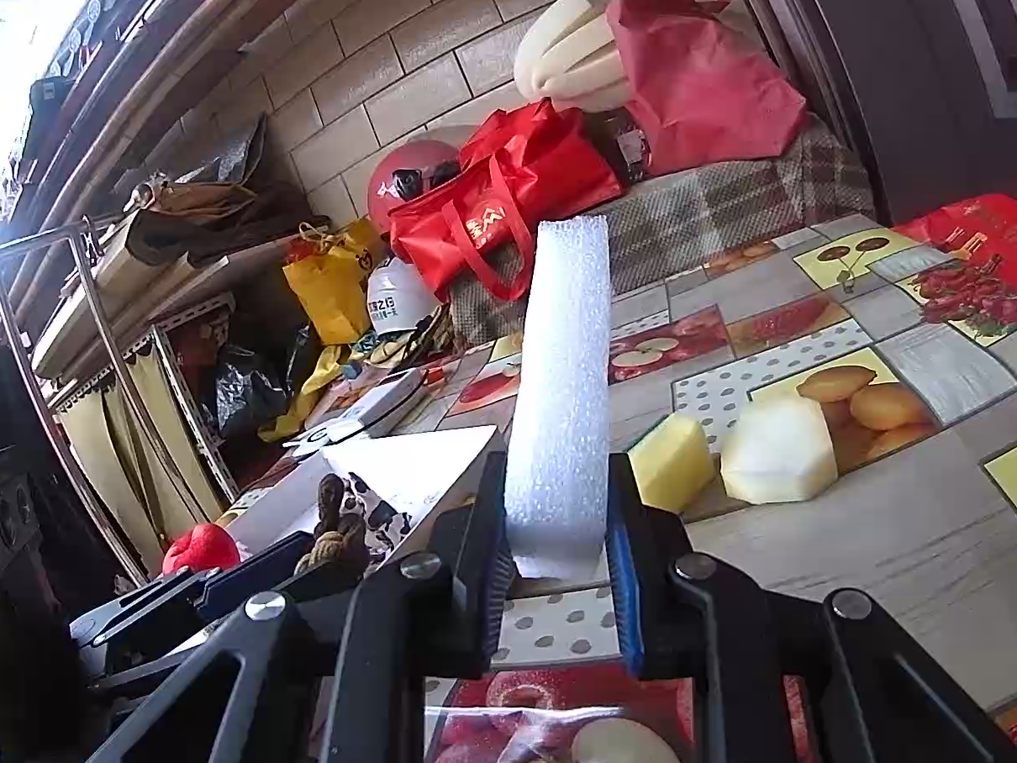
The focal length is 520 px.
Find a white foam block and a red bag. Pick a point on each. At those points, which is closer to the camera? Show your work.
White foam block: pixel (561, 425), depth ≈ 10.4 cm
Red bag: pixel (710, 99), depth ≈ 68.8 cm
Compare the depths: 10.4 < 68.8
Answer: white foam block
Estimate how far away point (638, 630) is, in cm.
6.6
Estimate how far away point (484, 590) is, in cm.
7.5
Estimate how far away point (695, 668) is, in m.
0.06
